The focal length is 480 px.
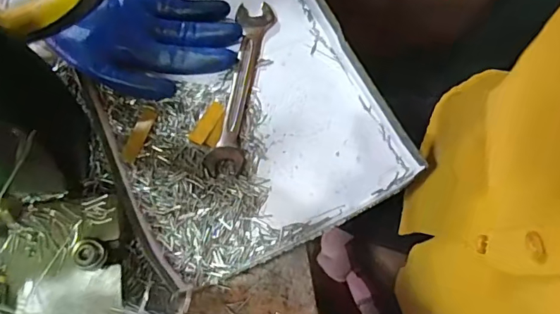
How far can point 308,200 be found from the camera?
1.381 ft

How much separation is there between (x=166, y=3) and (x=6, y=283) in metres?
0.275

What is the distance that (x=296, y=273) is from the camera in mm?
408

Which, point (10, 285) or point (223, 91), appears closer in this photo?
point (10, 285)

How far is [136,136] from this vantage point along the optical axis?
1.424 feet

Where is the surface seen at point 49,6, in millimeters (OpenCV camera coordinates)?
(-164, -107, 346)

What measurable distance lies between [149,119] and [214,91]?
6.5 centimetres

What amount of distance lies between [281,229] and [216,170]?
0.078 metres

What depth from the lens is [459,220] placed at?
38.6 centimetres

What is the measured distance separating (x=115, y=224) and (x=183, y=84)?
15.7 cm

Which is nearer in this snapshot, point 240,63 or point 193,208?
point 193,208

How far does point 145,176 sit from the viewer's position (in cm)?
42.0

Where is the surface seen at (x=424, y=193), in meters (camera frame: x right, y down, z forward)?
(0.133, 0.034, 0.445)

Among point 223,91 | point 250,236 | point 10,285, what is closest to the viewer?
point 10,285

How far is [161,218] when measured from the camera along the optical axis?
16.10 inches

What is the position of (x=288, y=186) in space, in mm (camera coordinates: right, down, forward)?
(8, 26, 424)

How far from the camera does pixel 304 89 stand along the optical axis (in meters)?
0.456

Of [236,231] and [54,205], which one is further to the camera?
[236,231]

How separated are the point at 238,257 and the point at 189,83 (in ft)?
0.558

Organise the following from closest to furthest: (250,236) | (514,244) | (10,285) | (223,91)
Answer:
(514,244)
(10,285)
(250,236)
(223,91)

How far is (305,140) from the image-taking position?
1.439 feet

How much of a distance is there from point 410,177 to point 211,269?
190mm

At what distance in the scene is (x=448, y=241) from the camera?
391 millimetres
